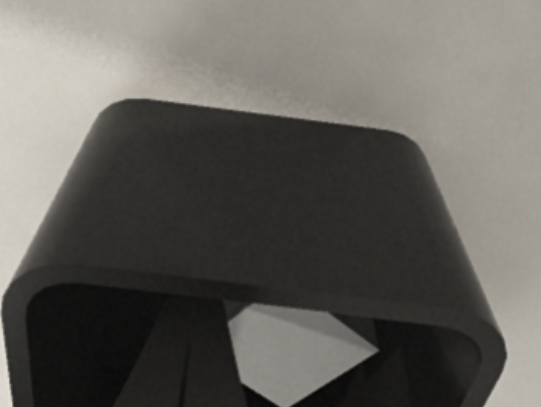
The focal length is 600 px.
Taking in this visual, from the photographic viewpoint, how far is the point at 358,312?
0.107 m

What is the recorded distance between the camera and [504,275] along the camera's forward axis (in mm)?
188

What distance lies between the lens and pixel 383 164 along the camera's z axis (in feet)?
0.470

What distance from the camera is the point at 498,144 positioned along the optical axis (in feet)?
0.528

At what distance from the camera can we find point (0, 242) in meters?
0.180

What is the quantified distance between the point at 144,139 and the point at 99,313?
75 mm

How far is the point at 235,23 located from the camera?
5.56 inches

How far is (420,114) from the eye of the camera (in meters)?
0.156

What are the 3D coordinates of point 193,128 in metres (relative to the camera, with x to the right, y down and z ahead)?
(-0.019, -0.018, 0.143)

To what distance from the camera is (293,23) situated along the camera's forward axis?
14.1 cm

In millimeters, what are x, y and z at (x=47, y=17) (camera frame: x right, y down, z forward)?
(-54, -45, 140)
